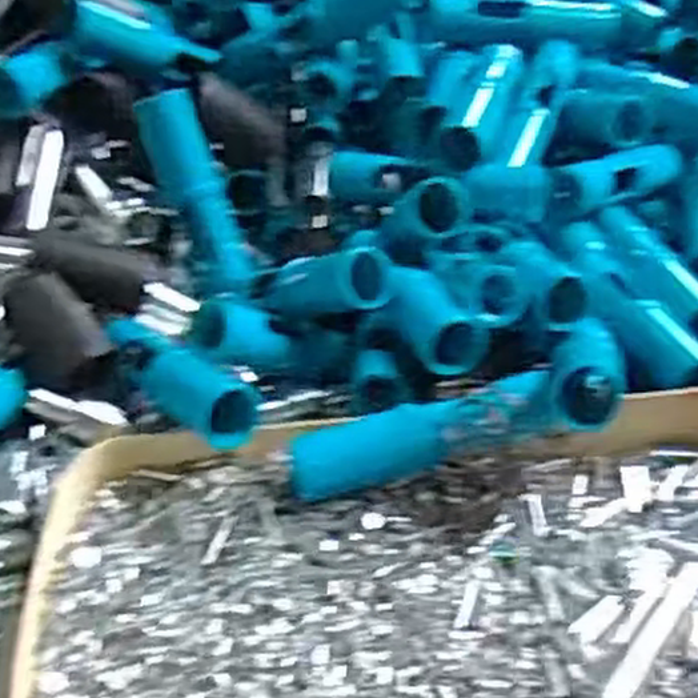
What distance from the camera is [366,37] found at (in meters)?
0.660

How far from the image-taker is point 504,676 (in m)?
0.392

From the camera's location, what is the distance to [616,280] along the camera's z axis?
567mm

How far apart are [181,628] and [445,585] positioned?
0.110 metres

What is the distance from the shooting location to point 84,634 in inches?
16.25

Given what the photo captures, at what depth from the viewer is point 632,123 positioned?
2.104 ft

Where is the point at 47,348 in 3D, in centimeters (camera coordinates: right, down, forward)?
(-15.0, 0.1, 52.8)

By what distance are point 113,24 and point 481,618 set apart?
1.354ft

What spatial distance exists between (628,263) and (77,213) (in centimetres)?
32.1

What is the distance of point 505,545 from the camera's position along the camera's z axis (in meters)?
0.453

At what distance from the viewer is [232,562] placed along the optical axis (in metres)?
0.452

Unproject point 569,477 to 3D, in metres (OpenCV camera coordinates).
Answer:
(0.109, 0.064, 0.503)

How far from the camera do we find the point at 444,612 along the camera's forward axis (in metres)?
0.419

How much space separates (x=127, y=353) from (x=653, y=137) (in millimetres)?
352

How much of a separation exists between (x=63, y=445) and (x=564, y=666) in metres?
0.268

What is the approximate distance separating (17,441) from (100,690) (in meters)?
0.169

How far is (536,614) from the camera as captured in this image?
41.9cm

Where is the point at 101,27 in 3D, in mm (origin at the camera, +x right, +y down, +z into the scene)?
(-141, -183, 626)
